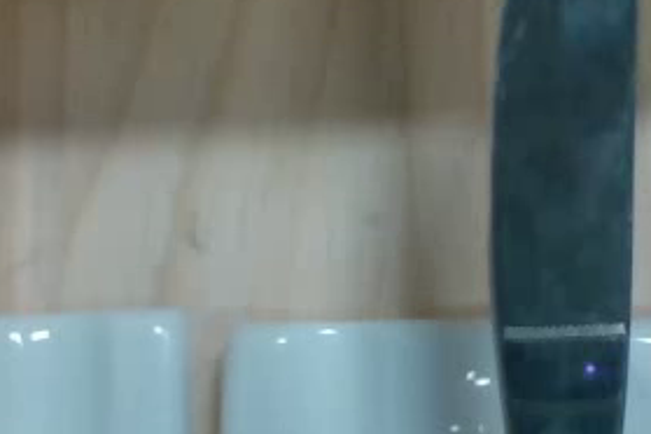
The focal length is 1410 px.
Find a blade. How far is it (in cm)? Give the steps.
Pixel: (568, 38)
Opposite edges: (493, 243), (631, 246)
Apparent size = √((631 - 493)² + (246 - 243)²) = 138 px
Actual size ≈ 1.7 cm
Depth = focal length × actual size / apparent size = 1410 × 1.7 / 138 = 17.4 cm
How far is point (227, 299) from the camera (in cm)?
25.8
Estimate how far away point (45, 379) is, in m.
0.25
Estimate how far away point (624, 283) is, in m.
0.17
